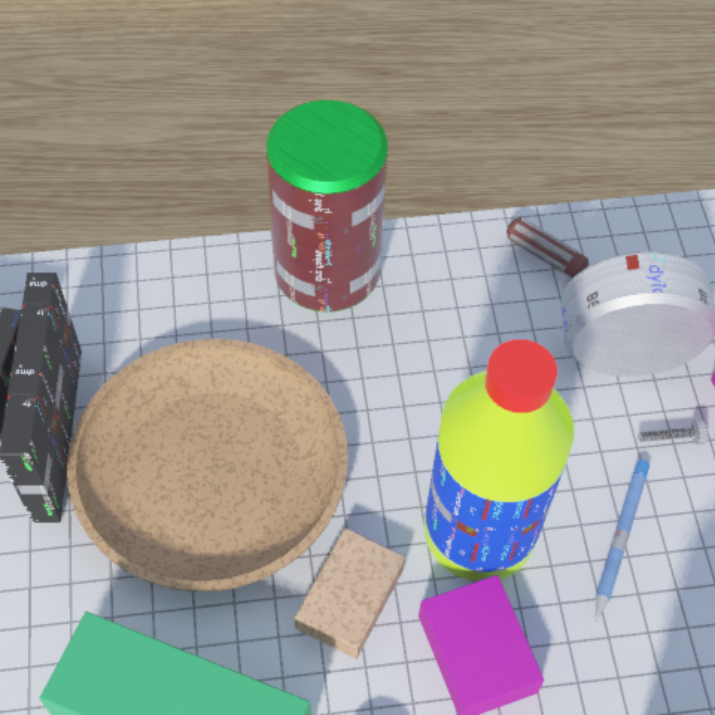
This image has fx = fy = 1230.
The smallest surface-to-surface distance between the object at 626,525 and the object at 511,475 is 3.8 cm.
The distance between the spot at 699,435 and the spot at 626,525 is 7.1 cm.
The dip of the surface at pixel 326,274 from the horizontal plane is 90°.
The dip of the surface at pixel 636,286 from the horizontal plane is 14°.
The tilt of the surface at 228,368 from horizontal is 30°.
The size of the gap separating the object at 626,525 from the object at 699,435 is 1.1 cm.
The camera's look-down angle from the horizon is 59°.
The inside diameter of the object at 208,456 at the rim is 14.4 cm.
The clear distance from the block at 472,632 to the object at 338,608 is 1.8 cm.
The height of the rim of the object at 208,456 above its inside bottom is 1.7 cm.
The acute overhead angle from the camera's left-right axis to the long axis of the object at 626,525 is 69°.
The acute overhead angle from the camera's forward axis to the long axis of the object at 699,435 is 82°.
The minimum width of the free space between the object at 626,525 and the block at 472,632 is 4.3 cm.
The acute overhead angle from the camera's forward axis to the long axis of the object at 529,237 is 54°.
